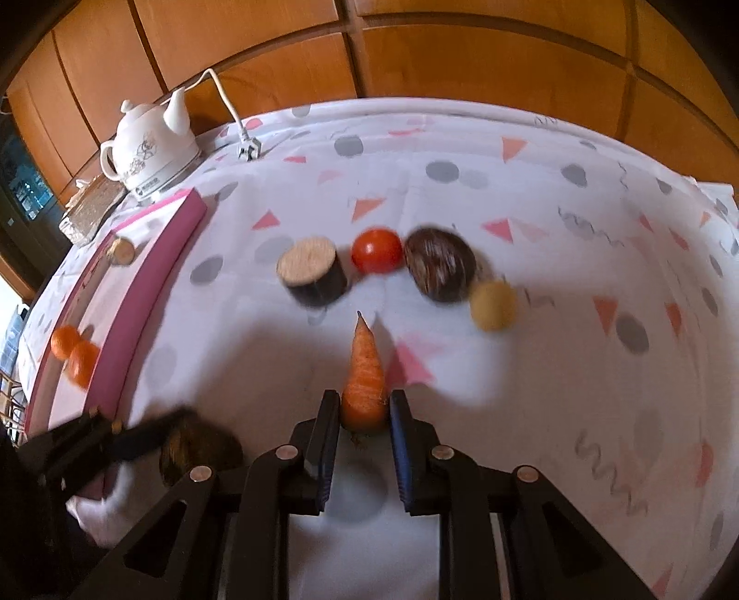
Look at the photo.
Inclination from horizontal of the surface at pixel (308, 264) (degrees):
6
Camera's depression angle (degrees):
53
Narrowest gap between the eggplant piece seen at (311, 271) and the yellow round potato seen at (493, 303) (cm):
7
